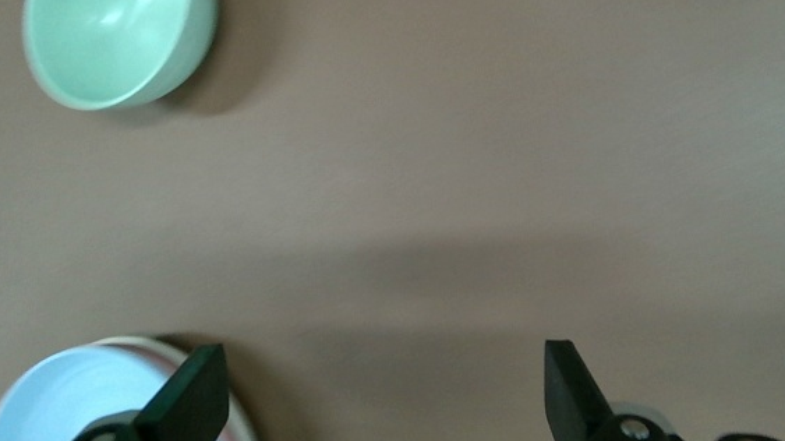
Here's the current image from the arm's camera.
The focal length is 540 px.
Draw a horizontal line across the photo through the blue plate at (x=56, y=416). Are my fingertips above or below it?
above
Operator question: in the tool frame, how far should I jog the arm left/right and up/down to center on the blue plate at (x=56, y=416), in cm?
21.6 left / 12.2 down
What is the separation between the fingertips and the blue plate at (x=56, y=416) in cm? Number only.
29.4
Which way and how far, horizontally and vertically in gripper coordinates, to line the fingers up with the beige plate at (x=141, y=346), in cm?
16.0 left / 7.6 down
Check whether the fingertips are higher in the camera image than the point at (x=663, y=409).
yes
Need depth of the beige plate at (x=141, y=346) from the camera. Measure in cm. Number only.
32.8
